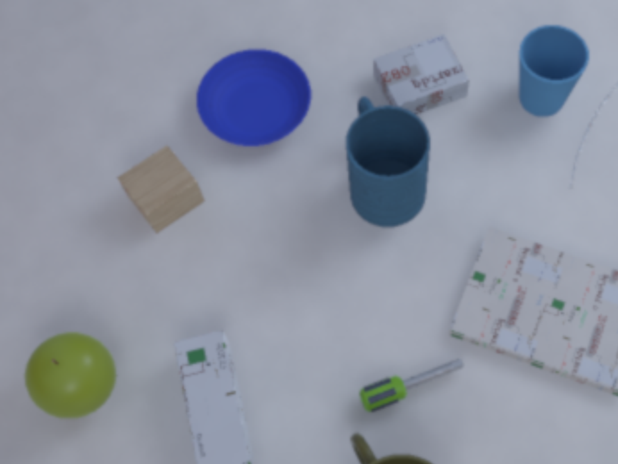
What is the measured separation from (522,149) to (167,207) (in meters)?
0.371

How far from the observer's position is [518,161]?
91.7 centimetres

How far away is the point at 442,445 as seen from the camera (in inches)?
31.33

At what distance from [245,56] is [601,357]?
0.490m

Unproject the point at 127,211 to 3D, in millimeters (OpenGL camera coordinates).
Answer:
(-185, 20, -928)

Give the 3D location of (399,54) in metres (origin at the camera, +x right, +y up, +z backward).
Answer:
(0.096, 0.189, -0.950)

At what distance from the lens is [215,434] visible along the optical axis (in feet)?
2.561

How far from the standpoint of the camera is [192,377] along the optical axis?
0.805m

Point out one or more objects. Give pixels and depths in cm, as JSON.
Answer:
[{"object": "mug", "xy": [386, 154], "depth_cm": 91.5}]

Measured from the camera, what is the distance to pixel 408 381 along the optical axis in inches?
31.79

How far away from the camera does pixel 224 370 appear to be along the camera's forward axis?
0.806 m

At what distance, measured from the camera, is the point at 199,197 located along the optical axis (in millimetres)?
912

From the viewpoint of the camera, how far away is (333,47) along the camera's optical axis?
39.27 inches
